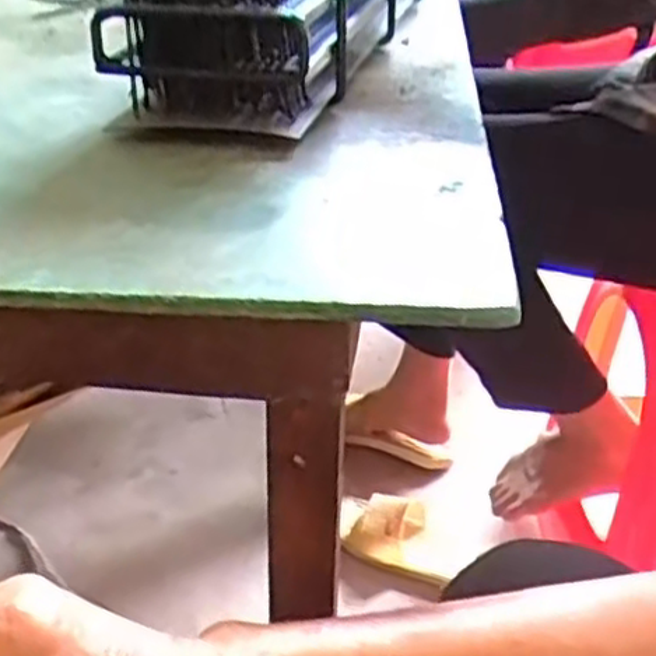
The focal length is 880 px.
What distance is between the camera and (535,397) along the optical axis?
93.2cm

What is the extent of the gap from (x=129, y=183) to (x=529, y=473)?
64.2 centimetres

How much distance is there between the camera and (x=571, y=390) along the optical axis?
912 millimetres

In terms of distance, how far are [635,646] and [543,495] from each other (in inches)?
27.47

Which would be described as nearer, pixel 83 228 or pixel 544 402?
pixel 83 228

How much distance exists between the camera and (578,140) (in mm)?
741

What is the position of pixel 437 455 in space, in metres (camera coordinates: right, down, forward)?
(0.157, 0.183, 1.275)

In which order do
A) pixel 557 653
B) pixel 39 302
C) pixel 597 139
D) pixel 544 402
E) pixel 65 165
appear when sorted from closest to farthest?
pixel 557 653 → pixel 39 302 → pixel 65 165 → pixel 597 139 → pixel 544 402

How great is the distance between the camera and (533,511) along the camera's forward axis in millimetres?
1005

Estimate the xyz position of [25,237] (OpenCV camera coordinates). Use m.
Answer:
(-0.167, -0.050, 0.476)

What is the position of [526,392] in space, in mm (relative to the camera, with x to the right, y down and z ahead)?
(205, 67, 924)

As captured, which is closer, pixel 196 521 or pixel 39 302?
pixel 39 302

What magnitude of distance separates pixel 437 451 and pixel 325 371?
0.865m

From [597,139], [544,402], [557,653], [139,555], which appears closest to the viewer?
[557,653]

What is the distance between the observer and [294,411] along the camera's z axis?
1.477 feet

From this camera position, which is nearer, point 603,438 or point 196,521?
point 603,438

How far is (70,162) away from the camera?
0.587 metres

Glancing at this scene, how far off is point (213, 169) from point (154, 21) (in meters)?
0.120

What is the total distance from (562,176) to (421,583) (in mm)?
557

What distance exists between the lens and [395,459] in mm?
1305

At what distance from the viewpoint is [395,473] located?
131.2 cm

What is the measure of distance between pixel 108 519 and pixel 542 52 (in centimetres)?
110.6

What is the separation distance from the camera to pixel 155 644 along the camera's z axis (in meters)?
0.314
